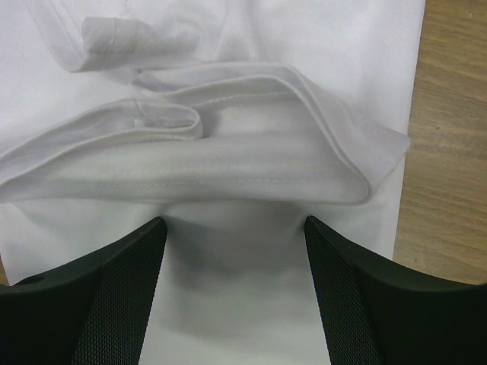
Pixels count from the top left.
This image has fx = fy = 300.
gripper pushed 2 centimetres where it points... still short of the white cloth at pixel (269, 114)? Answer yes or no.
yes
Give the lateral move that would center the gripper on the white cloth. [centimetres] Tell me briefly.
1.8 centimetres right, more or less.
